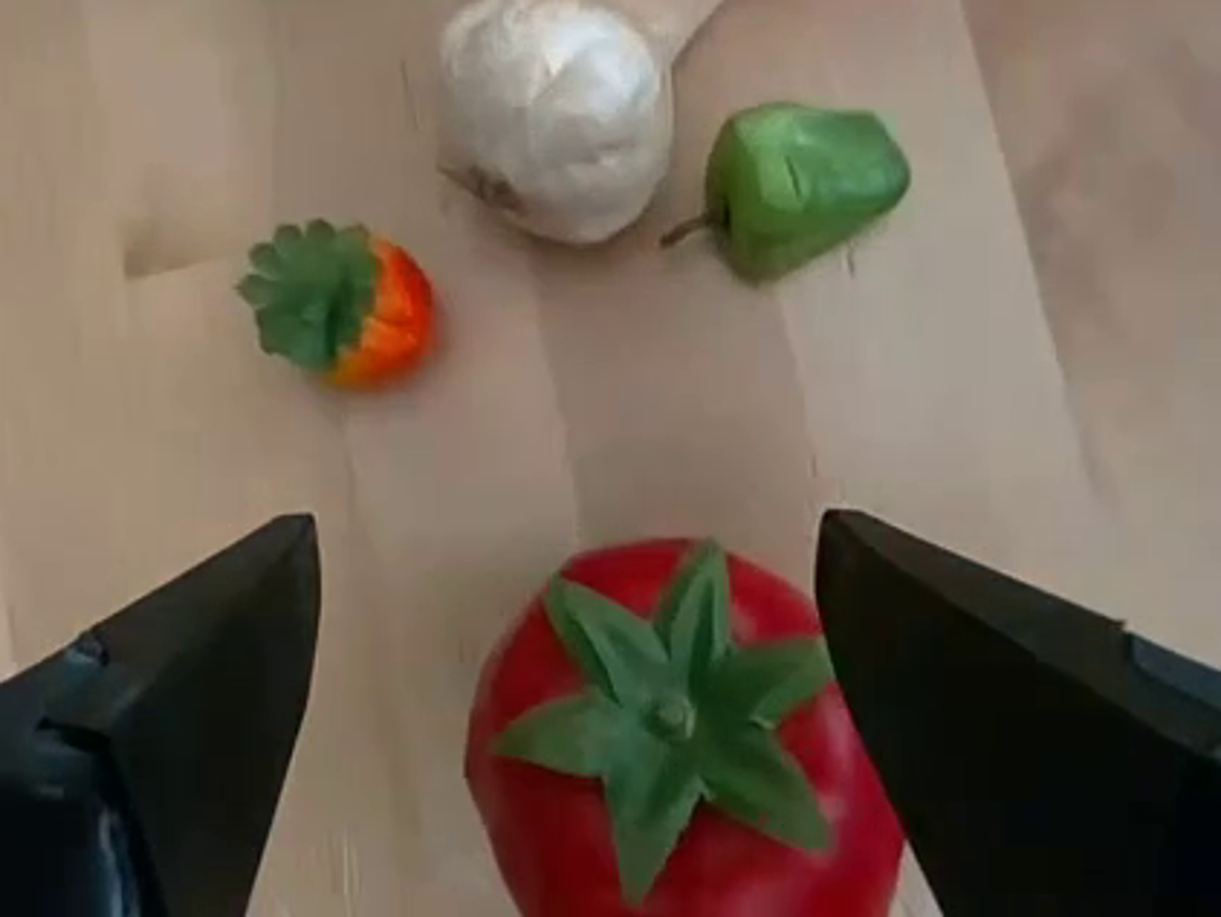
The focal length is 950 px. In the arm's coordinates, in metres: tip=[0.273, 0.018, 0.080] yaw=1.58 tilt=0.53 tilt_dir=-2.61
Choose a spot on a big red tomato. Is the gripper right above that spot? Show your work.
Big red tomato: pixel (684, 727)
Spot straight below the gripper: (626, 540)
Gap right in the picture ~ 0.011 m
Gap up in the picture ~ -0.023 m
Picture right, in the arm's axes = (cos(yaw), sin(yaw)) = (cos(1.58), sin(1.58)) = (-0.009, 1.000)
Picture up, in the arm's axes = (-sin(yaw), cos(yaw)) = (-1.000, -0.009)
Move = gap right * picture right + gap up * picture up = 0.011 * (-0.009, 1.000) + (-0.023) * (-1.000, -0.009) = (0.023, 0.011) m
Target = tip + move = (0.273, 0.018) + (0.023, 0.011) = (0.296, 0.029) m
Distance to move = sqrt(0.023**2 + 0.011**2) = 0.025 m
Lined up (within 0.02 m)? 0.025 >= 0.02, so no
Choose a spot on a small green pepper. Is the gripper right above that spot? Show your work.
Small green pepper: pixel (800, 177)
Spot straight below the gripper: (626, 540)
Gap right in the picture ~ 0.029 m
Gap up in the picture ~ 0.062 m
Picture right, in the arm's axes = (cos(yaw), sin(yaw)) = (cos(1.58), sin(1.58)) = (-0.009, 1.000)
Picture up, in the arm's axes = (-sin(yaw), cos(yaw)) = (-1.000, -0.009)
Move = gap right * picture right + gap up * picture up = 0.029 * (-0.009, 1.000) + 0.062 * (-1.000, -0.009) = (-0.062, 0.028) m
Target = tip + move = (0.273, 0.018) + (-0.062, 0.028) = (0.211, 0.046) m
Distance to move = sqrt((-0.062)**2 + 0.028**2) = 0.068 m
Lined up (within 0.02 m)? 0.068 >= 0.02, so no
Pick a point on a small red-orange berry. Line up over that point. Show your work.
Small red-orange berry: pixel (342, 299)
Spot straight below the gripper: (626, 540)
Gap right in the picture ~ -0.054 m
Gap up in the picture ~ 0.044 m
Picture right, in the arm's axes = (cos(yaw), sin(yaw)) = (cos(1.58), sin(1.58)) = (-0.009, 1.000)
Picture up, in the arm's axes = (-sin(yaw), cos(yaw)) = (-1.000, -0.009)
Move = gap right * picture right + gap up * picture up = -0.054 * (-0.009, 1.000) + 0.044 * (-1.000, -0.009) = (-0.044, -0.054) m
Target = tip + move = (0.273, 0.018) + (-0.044, -0.054) = (0.229, -0.036) m
Distance to move = sqrt((-0.044)**2 + (-0.054)**2) = 0.070 m
Lined up already (within 0.02 m)? 0.070 >= 0.02, so no
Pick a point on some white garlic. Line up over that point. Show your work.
White garlic: pixel (554, 91)
Spot straight below the gripper: (626, 540)
Gap right in the picture ~ -0.010 m
Gap up in the picture ~ 0.074 m
Picture right, in the arm's axes = (cos(yaw), sin(yaw)) = (cos(1.58), sin(1.58)) = (-0.009, 1.000)
Picture up, in the arm's axes = (-sin(yaw), cos(yaw)) = (-1.000, -0.009)
Move = gap right * picture right + gap up * picture up = -0.010 * (-0.009, 1.000) + 0.074 * (-1.000, -0.009) = (-0.074, -0.011) m
Target = tip + move = (0.273, 0.018) + (-0.074, -0.011) = (0.199, 0.007) m
Distance to move = sqrt((-0.074)**2 + (-0.011)**2) = 0.075 m
Lined up already (within 0.02 m)? 0.075 >= 0.02, so no
